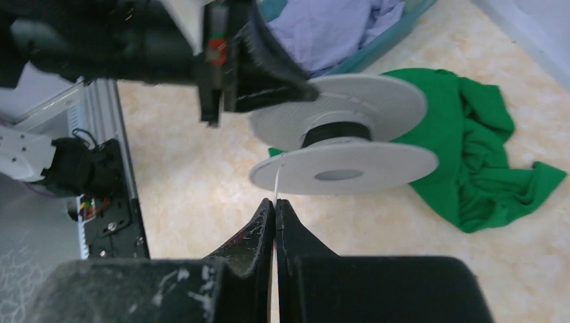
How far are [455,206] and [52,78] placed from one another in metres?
0.862

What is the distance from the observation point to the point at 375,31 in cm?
49.0

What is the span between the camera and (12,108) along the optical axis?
0.688 meters

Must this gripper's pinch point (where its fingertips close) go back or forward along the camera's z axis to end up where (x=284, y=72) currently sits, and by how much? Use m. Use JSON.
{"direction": "forward", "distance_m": 0.074}

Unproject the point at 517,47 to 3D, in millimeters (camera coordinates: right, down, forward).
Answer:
(369, -185, 457)

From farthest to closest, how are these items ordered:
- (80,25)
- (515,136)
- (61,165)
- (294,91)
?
(61,165) > (515,136) > (294,91) > (80,25)

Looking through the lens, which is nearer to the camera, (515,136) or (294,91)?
(294,91)

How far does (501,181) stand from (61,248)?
2.469ft

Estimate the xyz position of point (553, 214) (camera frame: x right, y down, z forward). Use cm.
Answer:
(34.9, 6.6, 37.3)

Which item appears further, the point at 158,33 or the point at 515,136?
the point at 515,136

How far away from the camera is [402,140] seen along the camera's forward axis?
1.343 ft

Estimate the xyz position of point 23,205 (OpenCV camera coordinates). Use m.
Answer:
(-0.561, 0.090, 0.616)

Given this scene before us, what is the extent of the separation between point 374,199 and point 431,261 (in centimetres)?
42.4

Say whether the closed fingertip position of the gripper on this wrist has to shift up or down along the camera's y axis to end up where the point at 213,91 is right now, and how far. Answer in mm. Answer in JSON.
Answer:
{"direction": "up", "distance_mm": 71}

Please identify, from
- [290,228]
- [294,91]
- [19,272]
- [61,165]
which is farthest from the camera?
[19,272]

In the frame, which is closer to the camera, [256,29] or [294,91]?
[256,29]

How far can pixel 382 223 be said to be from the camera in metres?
0.424

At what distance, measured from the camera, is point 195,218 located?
0.507 m

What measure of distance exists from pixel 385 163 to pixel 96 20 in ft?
0.815

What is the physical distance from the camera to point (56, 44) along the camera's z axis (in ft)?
0.562

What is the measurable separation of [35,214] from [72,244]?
133mm

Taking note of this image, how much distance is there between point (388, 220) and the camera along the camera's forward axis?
423mm

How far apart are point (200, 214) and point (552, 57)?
61.2 centimetres

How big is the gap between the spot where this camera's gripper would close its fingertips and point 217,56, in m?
0.092

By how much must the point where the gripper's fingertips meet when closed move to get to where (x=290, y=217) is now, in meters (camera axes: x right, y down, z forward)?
(0.006, 0.000, -0.037)

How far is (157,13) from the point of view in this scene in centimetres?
18.0

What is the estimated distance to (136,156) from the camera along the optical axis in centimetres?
58.8
